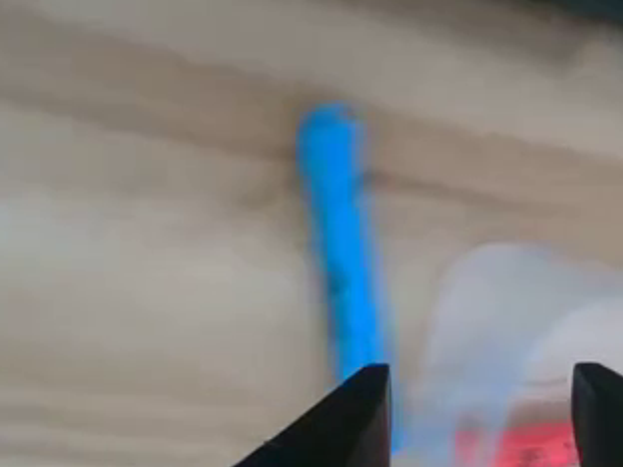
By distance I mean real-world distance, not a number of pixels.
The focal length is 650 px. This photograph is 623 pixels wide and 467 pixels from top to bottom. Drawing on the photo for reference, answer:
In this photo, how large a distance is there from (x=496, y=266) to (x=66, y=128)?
0.144 meters

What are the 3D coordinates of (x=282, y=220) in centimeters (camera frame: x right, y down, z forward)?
(-0.8, -0.4, 21.4)

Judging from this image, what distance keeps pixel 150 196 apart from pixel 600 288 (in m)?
0.163

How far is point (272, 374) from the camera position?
227 mm

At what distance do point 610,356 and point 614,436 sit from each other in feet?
0.595

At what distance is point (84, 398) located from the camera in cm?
22.2

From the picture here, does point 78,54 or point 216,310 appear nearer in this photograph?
point 78,54

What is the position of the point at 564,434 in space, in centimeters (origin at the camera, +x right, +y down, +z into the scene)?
(10.2, 8.1, 24.3)

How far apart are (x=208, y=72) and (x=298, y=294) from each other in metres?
0.074

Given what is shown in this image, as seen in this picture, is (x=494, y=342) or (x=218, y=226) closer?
(x=218, y=226)

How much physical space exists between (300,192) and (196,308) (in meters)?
0.051

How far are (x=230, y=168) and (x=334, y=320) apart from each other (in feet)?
0.189

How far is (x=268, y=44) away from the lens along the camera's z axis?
0.202 m

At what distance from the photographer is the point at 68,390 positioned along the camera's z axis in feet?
0.726

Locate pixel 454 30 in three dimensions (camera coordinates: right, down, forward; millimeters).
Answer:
(46, -64, 205)

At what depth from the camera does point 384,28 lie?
20.3 cm

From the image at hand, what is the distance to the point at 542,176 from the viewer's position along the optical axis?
8.66 inches

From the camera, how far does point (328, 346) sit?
0.744 feet

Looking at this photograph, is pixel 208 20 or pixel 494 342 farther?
pixel 494 342

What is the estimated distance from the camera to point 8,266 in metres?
0.210

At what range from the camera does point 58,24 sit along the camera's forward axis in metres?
0.196
